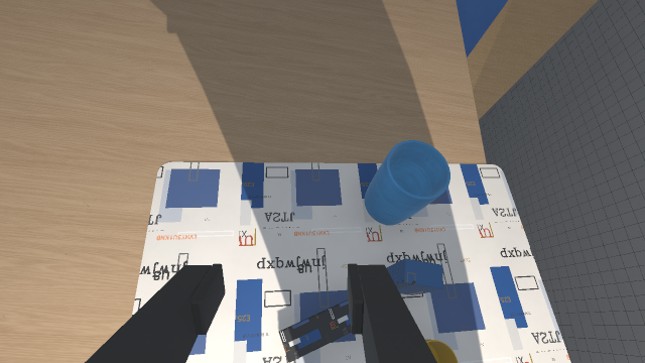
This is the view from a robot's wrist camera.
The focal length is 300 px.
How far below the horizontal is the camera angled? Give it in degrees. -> 64°
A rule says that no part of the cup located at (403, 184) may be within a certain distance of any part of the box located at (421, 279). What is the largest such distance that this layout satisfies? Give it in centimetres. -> 5.7 cm
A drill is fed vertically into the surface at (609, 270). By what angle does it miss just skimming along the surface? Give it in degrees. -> 0°
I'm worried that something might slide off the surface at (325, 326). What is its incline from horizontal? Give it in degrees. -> 0°
